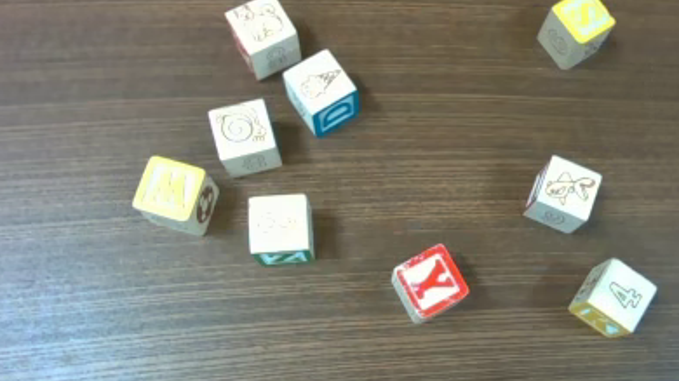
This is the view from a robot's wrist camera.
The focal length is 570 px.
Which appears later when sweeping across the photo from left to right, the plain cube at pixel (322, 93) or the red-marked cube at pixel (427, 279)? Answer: the red-marked cube
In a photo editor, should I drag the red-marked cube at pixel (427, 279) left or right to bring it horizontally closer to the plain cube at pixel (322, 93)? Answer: left
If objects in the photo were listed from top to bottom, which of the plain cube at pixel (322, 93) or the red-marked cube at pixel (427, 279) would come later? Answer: the red-marked cube
